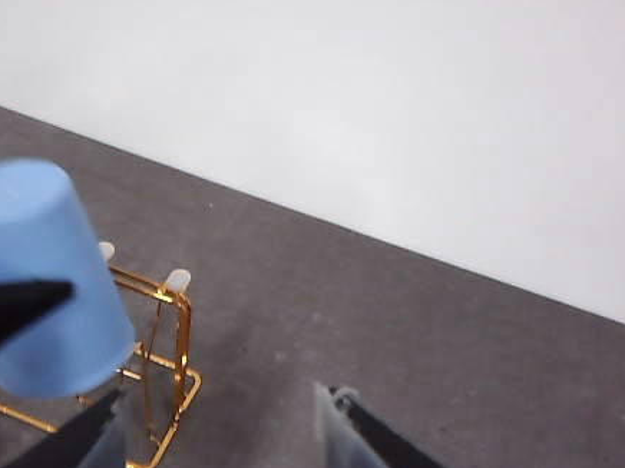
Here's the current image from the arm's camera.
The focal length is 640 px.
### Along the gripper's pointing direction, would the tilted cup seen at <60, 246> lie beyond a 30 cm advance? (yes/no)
No

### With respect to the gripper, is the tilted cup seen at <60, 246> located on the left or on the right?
Left

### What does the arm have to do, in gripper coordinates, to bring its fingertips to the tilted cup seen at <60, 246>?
Left by 9.0 cm, down by 3.2 cm, forward by 20.2 cm

